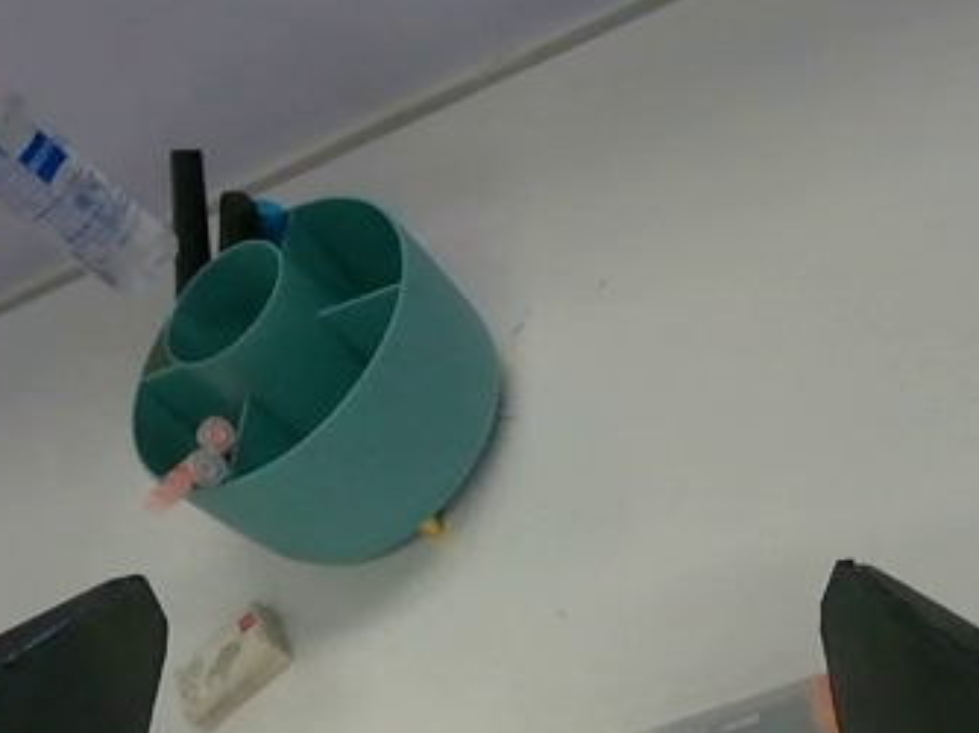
Operator: Locate the teal organizer and estimate the distance from the camera (millimeters).
Robot: (364, 455), 451 mm
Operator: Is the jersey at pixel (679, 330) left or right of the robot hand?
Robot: Not in view
Operator: Is the pink pen at pixel (197, 464) located on the left relative to the gripper in this image?
Robot: Yes
